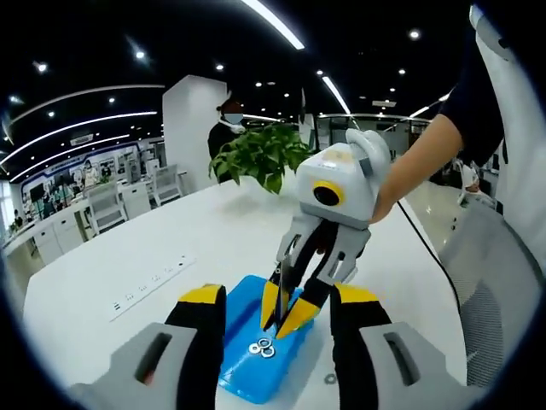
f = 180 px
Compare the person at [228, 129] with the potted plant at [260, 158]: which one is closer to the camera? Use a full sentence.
In the comparison between the person at [228, 129] and the potted plant at [260, 158], the closer to the camera is the potted plant.

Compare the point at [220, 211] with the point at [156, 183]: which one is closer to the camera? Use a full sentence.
In the comparison between the point at [220, 211] and the point at [156, 183], the closer to the camera is the point at [220, 211].

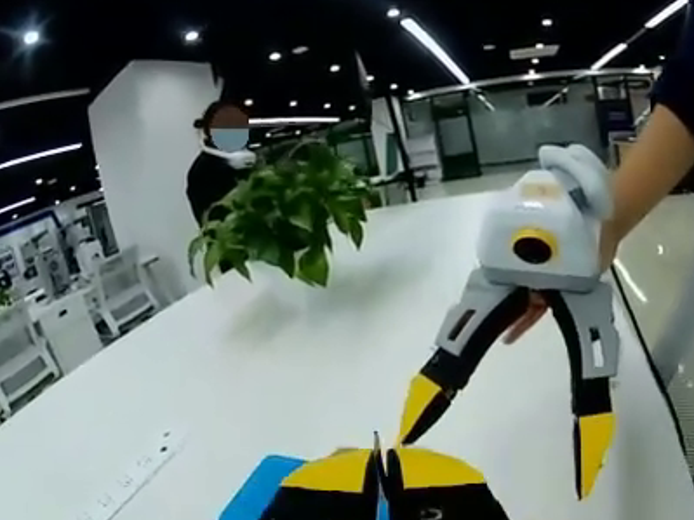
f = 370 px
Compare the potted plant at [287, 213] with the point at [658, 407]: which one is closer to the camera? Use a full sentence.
In the comparison between the potted plant at [287, 213] and the point at [658, 407], the closer to the camera is the point at [658, 407].

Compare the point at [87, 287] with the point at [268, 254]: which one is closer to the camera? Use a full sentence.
In the comparison between the point at [87, 287] and the point at [268, 254], the closer to the camera is the point at [268, 254].

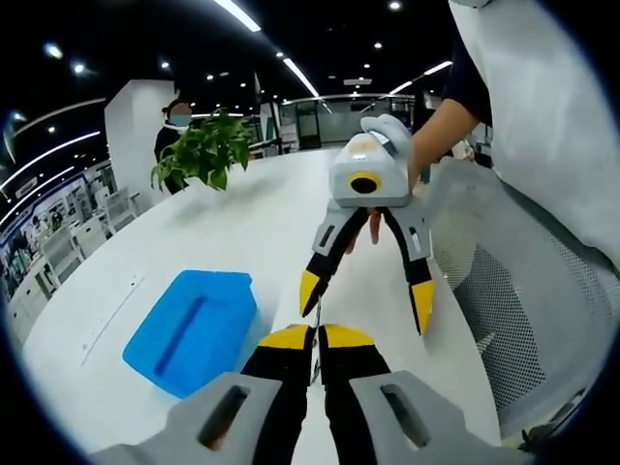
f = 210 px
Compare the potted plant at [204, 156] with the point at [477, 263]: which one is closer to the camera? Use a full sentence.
In the comparison between the potted plant at [204, 156] and the point at [477, 263], the closer to the camera is the point at [477, 263].

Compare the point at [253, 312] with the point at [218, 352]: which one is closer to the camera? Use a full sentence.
In the comparison between the point at [253, 312] and the point at [218, 352], the closer to the camera is the point at [218, 352].

